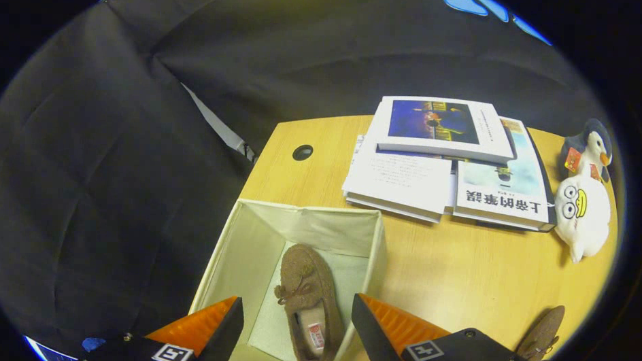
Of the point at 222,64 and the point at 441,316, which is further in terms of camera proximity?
the point at 222,64

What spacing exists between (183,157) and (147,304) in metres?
0.65

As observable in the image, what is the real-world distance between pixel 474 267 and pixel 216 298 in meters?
0.38

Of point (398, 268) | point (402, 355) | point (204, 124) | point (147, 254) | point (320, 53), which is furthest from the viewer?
point (204, 124)

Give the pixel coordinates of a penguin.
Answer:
[589, 149]

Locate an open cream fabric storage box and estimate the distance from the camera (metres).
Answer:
(237, 251), 0.271 metres

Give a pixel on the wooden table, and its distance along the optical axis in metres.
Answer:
(468, 272), 0.263 metres

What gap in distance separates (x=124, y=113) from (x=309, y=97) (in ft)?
1.92

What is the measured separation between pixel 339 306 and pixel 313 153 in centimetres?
41.2

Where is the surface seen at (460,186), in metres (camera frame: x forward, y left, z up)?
(0.287, -0.208, -0.002)

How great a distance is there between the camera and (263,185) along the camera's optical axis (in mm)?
575

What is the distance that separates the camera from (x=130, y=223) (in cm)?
50.9

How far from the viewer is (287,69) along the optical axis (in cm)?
54.9

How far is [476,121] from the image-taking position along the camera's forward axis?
0.31m

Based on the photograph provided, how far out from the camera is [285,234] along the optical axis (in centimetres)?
35.1

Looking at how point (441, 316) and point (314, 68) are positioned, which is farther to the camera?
point (314, 68)

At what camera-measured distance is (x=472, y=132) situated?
0.30m

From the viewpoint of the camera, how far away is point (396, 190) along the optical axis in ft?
1.07

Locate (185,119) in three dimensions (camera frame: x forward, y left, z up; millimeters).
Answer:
(657, 462, 264)

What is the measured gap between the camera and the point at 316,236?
0.31 metres
